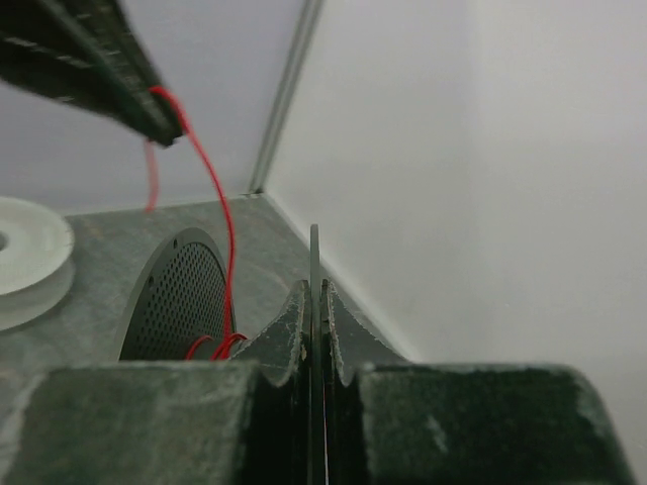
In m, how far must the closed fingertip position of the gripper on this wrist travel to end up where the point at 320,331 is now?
0.052

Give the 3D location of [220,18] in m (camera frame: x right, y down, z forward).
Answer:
(-0.177, -0.394, 0.688)

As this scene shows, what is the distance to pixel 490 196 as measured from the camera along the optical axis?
0.581m

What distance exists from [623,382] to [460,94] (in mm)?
445

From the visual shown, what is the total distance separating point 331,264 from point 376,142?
0.272 metres

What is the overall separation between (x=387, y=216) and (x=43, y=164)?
1.993ft

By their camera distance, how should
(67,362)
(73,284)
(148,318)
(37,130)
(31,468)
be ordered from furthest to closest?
1. (37,130)
2. (73,284)
3. (67,362)
4. (148,318)
5. (31,468)

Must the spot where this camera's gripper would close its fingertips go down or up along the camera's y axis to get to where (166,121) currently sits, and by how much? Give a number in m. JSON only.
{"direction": "up", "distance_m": 0.069}

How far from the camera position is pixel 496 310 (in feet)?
1.967

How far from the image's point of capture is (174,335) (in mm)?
157

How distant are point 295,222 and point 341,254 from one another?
0.477 ft

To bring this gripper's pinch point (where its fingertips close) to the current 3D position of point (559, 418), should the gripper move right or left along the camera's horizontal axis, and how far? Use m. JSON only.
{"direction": "right", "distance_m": 0.021}

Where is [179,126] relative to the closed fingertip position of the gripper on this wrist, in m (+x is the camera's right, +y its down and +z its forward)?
(-0.059, -0.068, 0.021)

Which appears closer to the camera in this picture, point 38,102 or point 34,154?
point 38,102

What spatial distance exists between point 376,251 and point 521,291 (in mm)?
269

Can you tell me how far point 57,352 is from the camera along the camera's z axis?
497 mm

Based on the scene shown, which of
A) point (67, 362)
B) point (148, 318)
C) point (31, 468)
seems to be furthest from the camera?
point (67, 362)

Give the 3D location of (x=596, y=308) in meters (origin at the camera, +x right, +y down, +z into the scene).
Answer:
(0.352, 0.084, 0.500)

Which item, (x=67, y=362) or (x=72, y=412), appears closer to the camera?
(x=72, y=412)

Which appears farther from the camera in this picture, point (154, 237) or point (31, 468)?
point (154, 237)

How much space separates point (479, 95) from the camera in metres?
0.570

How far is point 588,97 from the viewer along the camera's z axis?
18.69 inches

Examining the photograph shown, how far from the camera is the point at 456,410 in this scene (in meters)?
0.031

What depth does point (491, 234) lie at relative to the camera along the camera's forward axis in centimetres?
58.8

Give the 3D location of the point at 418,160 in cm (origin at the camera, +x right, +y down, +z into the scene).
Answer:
(16.1, -13.9, 66.0)

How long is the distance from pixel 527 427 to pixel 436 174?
64.6 centimetres

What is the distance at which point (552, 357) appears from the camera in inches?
21.60
